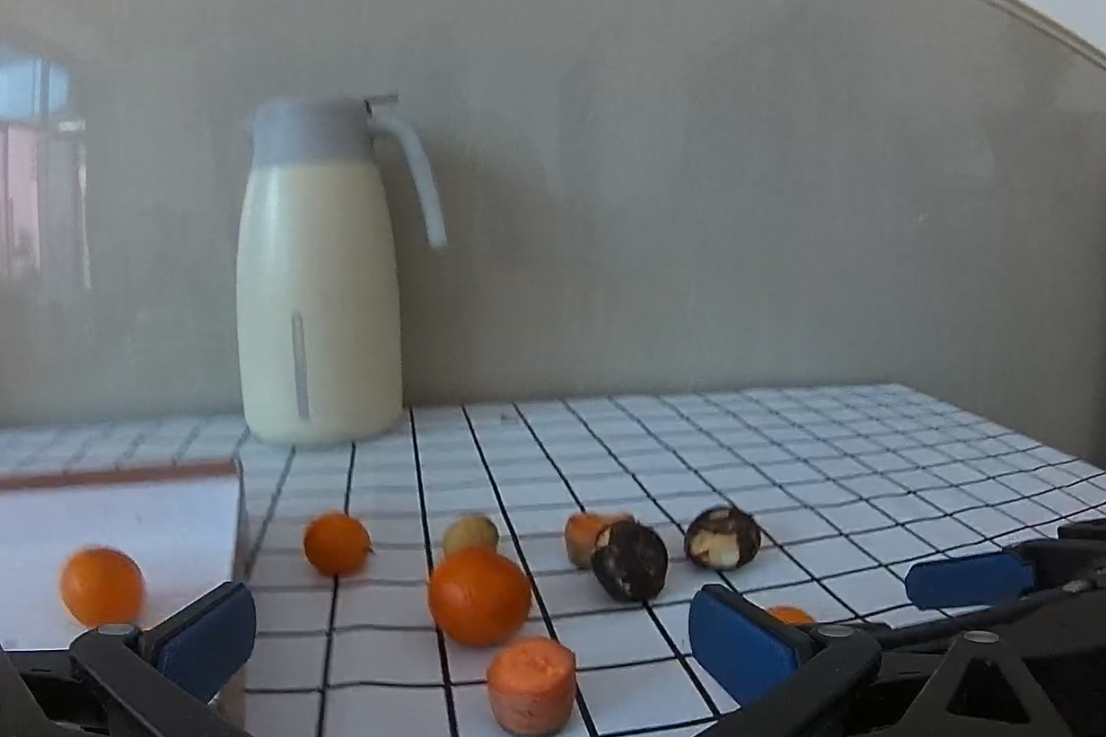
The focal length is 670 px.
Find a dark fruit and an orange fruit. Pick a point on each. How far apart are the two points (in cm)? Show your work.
Dark fruit: pixel (631, 559), depth ≈ 29.1 cm
Orange fruit: pixel (481, 595), depth ≈ 25.6 cm
Difference across the image ≈ 6.8 cm
Depth difference = 29.1 - 25.6 = 3.5 cm
Straight-line distance = √(difference across the image² + depth difference²) = √(6.8² + 3.5²) = 7.6 cm
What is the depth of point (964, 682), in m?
0.071
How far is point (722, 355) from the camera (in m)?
0.663
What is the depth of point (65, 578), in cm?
25.0
